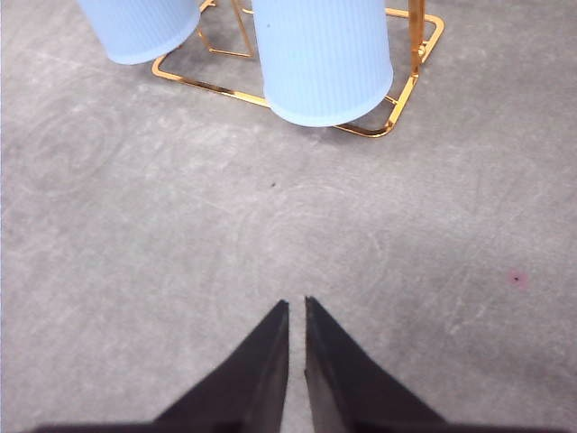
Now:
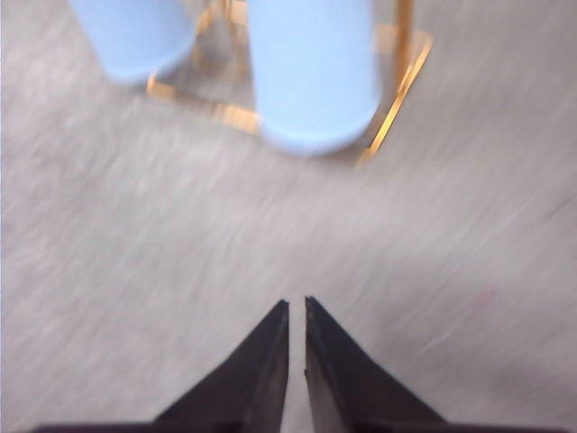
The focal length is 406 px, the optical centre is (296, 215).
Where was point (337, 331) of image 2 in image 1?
on the gripper
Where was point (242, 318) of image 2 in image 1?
[257, 304]
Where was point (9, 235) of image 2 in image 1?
[19, 225]
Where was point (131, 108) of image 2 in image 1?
[137, 93]
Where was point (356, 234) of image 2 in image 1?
[372, 216]
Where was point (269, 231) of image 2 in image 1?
[281, 215]
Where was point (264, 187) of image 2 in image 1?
[275, 170]
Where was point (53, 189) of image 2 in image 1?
[62, 178]
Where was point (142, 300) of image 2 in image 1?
[155, 288]
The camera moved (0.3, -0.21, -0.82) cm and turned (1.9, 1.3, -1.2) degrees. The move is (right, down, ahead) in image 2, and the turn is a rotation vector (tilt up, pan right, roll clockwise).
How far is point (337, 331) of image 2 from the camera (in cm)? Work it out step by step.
Match in image 1: it moves with the camera, so can't triangulate
Estimated depth ≈ 10.2 cm
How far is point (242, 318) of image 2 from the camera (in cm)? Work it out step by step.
Match in image 1: (257, 304)
Lens distortion: small
With the camera's turn undone = (257, 304) rotated by (-1.9, -1.3, 1.2) degrees = (245, 318)
Shift in x = 245 − 242 = 3 px, too small to triangulate
Estimated depth ≈ 25.8 cm
